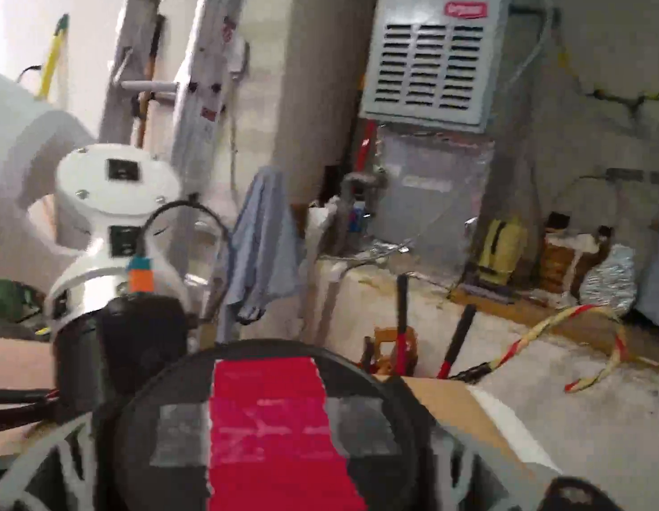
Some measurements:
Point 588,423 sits 107 cm from the camera.
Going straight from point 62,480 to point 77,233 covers 19 cm.
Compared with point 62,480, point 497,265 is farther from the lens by 133 cm.
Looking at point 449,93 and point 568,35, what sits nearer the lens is point 449,93.
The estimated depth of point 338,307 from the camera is 138 cm.
